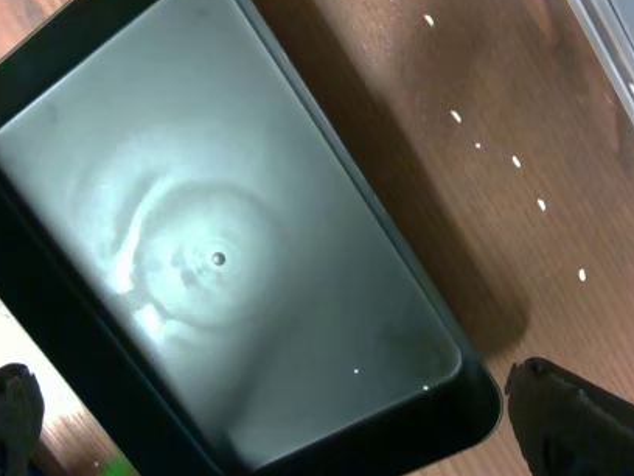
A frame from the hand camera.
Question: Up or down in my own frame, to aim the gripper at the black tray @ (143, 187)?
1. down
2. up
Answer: 1

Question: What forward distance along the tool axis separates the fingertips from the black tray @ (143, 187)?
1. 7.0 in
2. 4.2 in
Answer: 1

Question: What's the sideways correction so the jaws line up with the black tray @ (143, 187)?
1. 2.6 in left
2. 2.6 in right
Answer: 1

